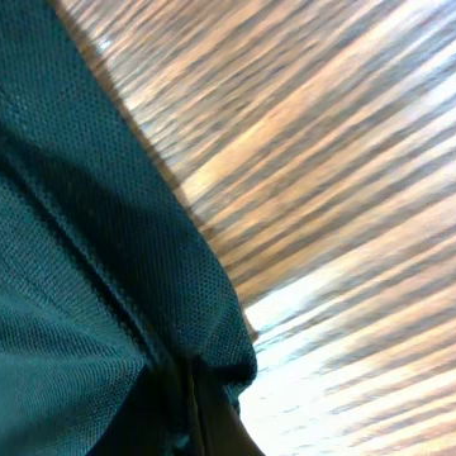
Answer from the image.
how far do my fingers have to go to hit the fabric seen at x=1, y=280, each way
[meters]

left: 0.038, up: 0.023 and forward: 0.005

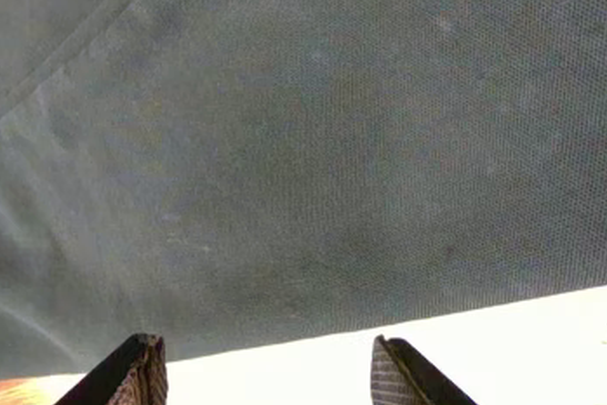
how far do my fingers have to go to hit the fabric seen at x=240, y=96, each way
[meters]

left: 0.010, up: 0.009 and forward: 0.113

